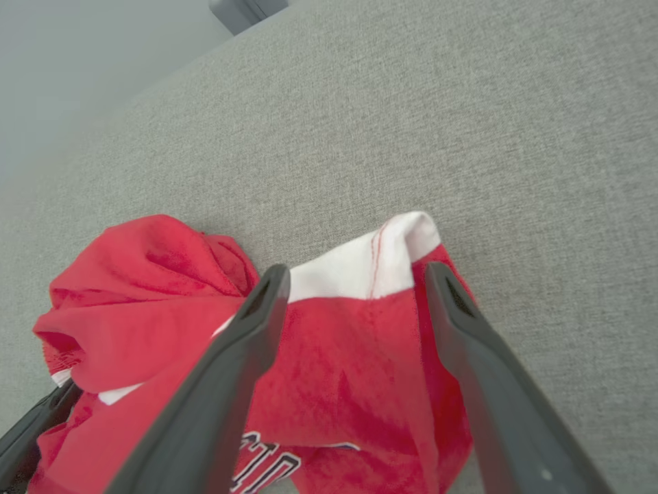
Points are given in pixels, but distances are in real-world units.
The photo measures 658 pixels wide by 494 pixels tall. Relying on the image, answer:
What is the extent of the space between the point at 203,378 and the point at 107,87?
2.586 feet

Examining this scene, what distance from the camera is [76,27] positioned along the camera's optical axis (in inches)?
20.90

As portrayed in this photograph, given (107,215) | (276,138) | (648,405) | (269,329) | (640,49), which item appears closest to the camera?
(269,329)

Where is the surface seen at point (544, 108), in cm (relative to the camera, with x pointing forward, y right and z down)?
(14.2, 9.4, -6.1)

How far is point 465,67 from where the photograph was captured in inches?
6.42

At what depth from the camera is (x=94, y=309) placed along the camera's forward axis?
0.531ft

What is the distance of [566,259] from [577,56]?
92 millimetres

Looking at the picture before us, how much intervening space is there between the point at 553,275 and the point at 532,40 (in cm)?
11.1

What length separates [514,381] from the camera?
2.55 inches

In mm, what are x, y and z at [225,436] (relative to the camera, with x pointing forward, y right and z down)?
(63, -19, 35)

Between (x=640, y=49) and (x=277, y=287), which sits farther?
(x=640, y=49)

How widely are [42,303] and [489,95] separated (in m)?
0.369

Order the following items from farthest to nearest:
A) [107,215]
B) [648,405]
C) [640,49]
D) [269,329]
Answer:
[107,215]
[640,49]
[648,405]
[269,329]

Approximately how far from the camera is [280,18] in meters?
0.239

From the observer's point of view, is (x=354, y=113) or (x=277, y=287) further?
(x=354, y=113)

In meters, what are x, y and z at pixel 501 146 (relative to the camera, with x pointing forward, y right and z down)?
(0.146, 0.077, -0.045)

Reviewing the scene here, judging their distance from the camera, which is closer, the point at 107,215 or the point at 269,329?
the point at 269,329

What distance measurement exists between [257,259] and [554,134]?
157mm

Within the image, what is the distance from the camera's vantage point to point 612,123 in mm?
129

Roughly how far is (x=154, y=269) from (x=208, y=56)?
0.199m

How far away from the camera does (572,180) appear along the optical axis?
0.431 ft

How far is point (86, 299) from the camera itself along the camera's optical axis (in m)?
0.178

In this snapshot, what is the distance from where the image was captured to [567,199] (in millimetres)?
131
